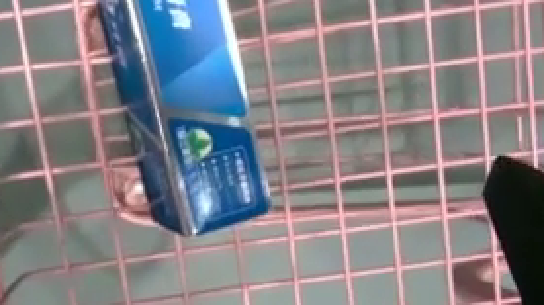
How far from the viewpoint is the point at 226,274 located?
0.879m

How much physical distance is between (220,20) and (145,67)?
0.034 m

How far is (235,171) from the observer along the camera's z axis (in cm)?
25.3

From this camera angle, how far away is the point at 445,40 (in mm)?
915

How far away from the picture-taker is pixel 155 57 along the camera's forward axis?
23.5 cm

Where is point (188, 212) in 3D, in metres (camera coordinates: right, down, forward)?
(-0.034, 0.023, 0.246)

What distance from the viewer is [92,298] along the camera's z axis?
85.6cm

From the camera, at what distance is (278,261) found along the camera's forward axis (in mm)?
887

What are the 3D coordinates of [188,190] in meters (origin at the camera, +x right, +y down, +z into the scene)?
(-0.033, 0.015, 0.245)

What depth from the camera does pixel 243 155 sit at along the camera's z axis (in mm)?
254

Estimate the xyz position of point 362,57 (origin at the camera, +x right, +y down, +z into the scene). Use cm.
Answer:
(11.5, -12.7, 91.2)

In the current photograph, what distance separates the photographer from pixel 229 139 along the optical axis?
0.250m

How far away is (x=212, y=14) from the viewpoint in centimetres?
24.4
